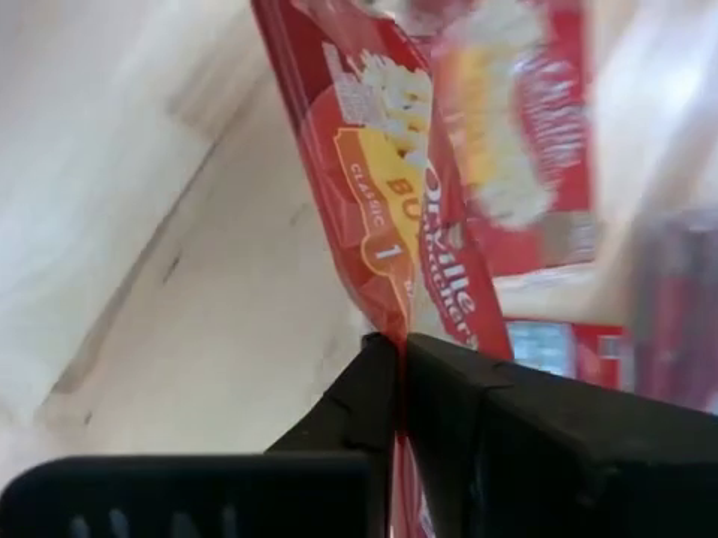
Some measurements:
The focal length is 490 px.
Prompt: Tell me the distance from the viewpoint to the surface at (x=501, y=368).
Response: 0.079 meters

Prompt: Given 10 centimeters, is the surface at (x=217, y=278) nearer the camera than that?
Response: no

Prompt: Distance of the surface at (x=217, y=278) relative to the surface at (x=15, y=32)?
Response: 0.130 meters

